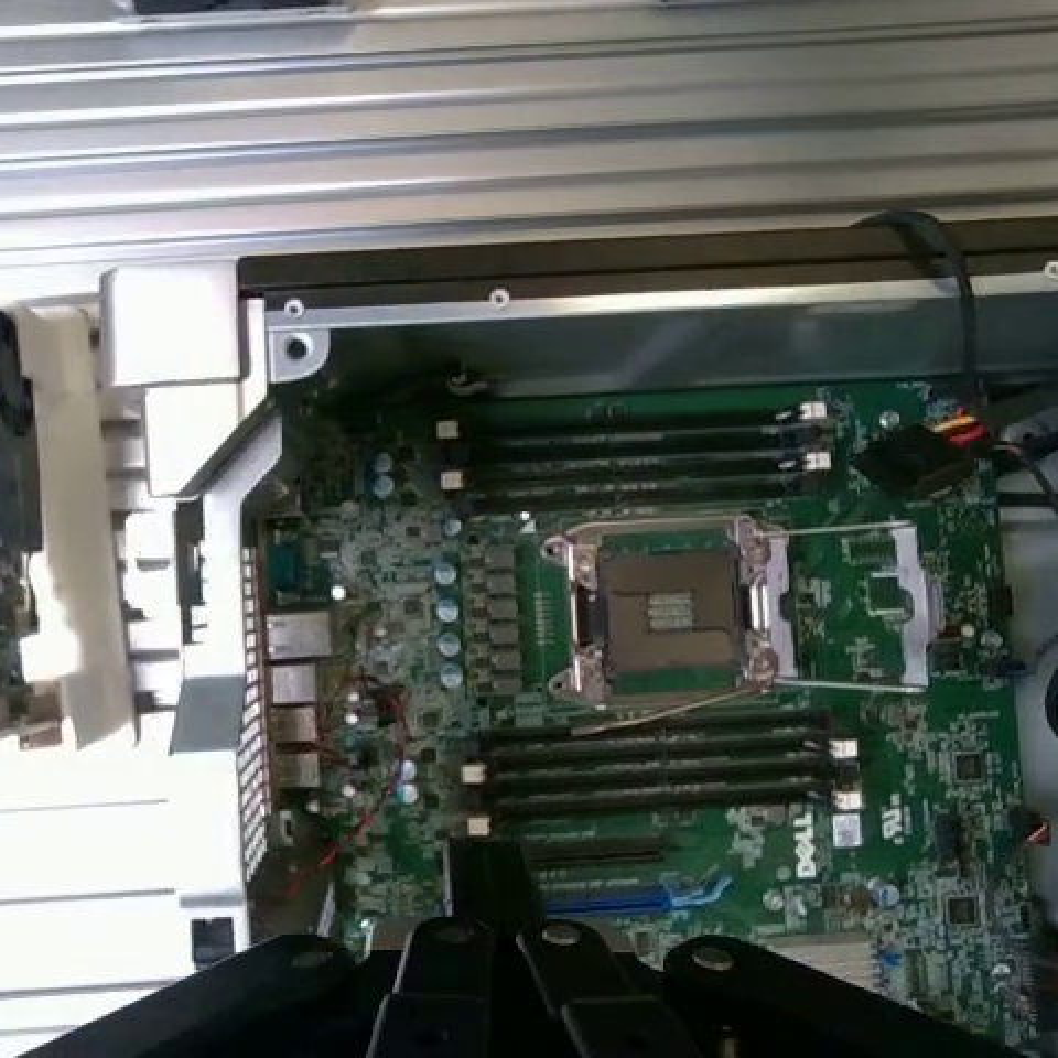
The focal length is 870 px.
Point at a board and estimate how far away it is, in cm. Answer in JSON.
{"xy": [880, 880], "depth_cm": 35.6}
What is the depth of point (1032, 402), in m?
0.233
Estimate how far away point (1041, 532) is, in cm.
37.1
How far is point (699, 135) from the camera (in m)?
0.382
